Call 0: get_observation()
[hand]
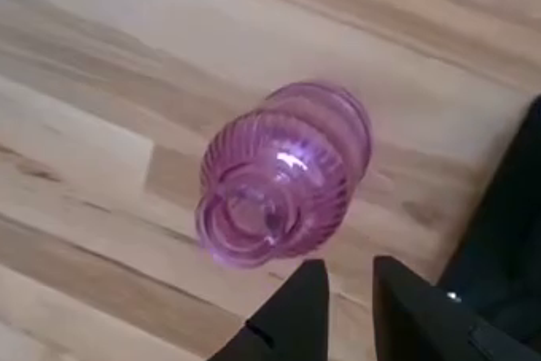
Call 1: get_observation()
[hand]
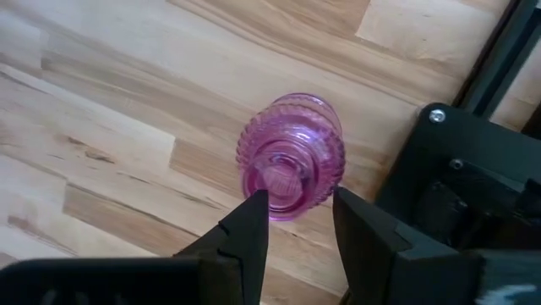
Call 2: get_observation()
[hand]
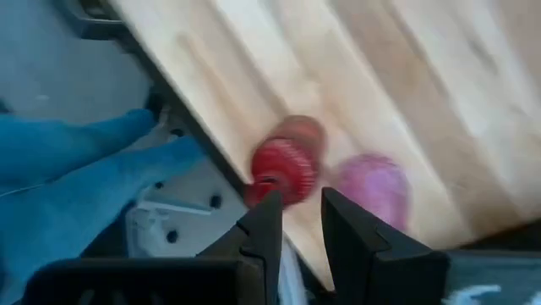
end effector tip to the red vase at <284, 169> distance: 87 millimetres.
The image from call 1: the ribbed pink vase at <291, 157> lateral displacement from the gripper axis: Left by 4 millimetres.
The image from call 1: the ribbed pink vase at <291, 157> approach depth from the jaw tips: 19 millimetres.
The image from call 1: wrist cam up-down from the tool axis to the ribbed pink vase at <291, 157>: Up by 11 millimetres.
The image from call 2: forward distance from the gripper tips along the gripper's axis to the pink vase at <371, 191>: 154 millimetres.
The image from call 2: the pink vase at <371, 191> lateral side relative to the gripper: Right.
